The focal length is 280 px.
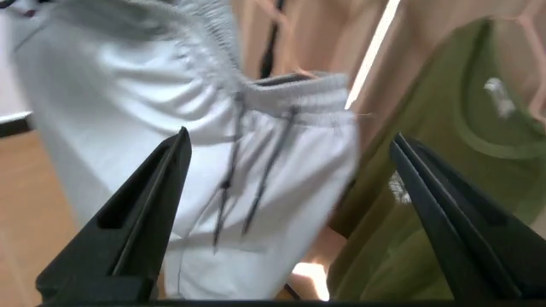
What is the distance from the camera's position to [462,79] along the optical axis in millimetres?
399

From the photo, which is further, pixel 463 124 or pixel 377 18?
pixel 377 18

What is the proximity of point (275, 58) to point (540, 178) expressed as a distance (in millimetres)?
698

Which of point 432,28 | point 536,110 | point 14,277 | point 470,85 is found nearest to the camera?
point 536,110

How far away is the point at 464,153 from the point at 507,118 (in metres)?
0.061

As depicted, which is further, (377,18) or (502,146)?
(377,18)

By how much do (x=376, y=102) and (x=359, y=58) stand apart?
0.111m

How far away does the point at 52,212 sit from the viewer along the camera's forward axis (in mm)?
1189

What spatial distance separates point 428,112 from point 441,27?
19.4cm

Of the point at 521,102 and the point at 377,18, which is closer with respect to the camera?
the point at 521,102

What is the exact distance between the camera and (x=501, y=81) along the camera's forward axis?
1.080ft

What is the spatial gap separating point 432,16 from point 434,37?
0.136ft

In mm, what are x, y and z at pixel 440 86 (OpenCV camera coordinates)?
(283, -111, 452)

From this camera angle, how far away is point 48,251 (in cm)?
105.5

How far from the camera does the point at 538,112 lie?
26.6 cm

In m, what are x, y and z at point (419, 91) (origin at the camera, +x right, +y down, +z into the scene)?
(0.285, -0.118, 0.521)

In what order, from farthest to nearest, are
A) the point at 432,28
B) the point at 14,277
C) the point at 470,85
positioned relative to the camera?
the point at 14,277 → the point at 432,28 → the point at 470,85

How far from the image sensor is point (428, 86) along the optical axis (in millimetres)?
493

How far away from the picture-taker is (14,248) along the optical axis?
41.35 inches

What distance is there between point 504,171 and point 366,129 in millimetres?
420

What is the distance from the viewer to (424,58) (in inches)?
22.30

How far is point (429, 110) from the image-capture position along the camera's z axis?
0.459m

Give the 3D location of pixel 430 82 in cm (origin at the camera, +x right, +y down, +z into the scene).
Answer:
(28.9, -12.8, 49.1)
